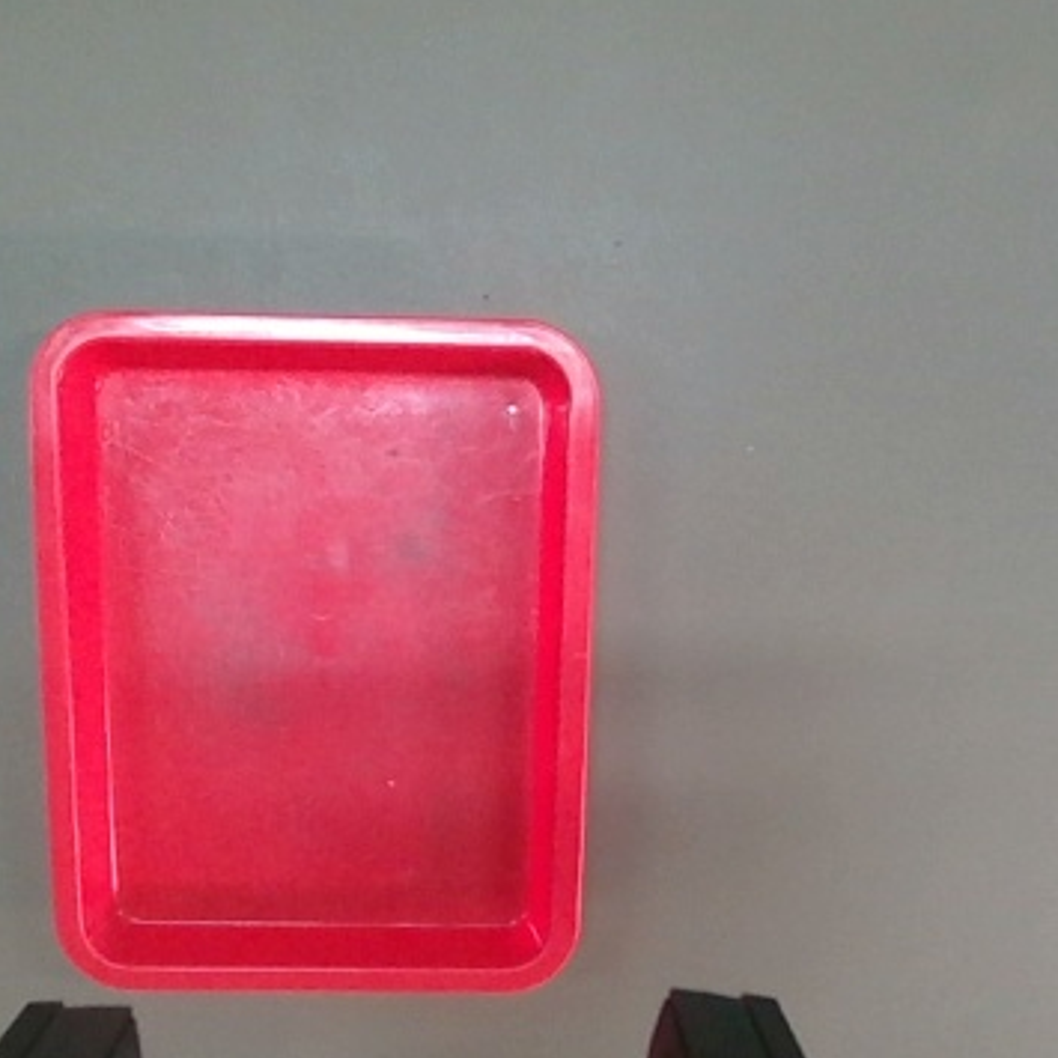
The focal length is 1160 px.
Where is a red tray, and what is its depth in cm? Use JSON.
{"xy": [320, 526], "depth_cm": 57.2}
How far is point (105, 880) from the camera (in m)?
0.60
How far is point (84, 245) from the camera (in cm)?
54.6
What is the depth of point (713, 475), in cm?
57.4
